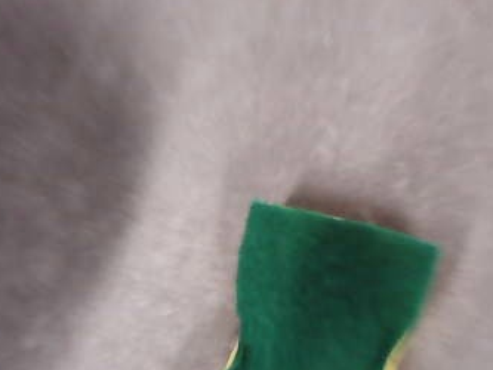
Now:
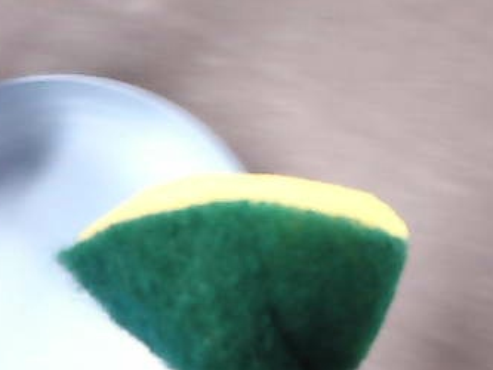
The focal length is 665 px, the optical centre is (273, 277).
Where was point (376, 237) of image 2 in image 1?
moved
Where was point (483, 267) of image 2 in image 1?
[302, 72]
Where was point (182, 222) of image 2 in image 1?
moved
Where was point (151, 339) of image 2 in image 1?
moved
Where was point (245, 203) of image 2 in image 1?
moved
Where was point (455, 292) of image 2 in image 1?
[265, 119]
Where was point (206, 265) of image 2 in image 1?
moved
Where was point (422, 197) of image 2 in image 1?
out of view
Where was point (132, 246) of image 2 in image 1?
moved
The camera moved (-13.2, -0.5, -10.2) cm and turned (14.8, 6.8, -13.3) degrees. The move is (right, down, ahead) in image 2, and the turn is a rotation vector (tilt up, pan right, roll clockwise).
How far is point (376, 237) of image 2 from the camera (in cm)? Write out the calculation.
In image 1: it moved, so can't triangulate
Depth by eye ≈ 10.5 cm
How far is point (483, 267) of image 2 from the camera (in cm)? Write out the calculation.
In image 1: (302, 72)
Lens distortion: small
With the camera's turn undone = (302, 72) rotated by (-14.8, -6.8, 13.3) degrees = (249, 251)
Parallax in x = 249 - 483 = -234 px
Pixels from centre = 249 - 273 = -24 px
Depth = (focal length * move right - pixels from centre * move ahead) / parallax = (665 * (-13.2) - (-24) * (-10.2)) / (-234) = (-8778 - 244.8) / (-234) = -9022.8 / (-234) = 38.6 cm
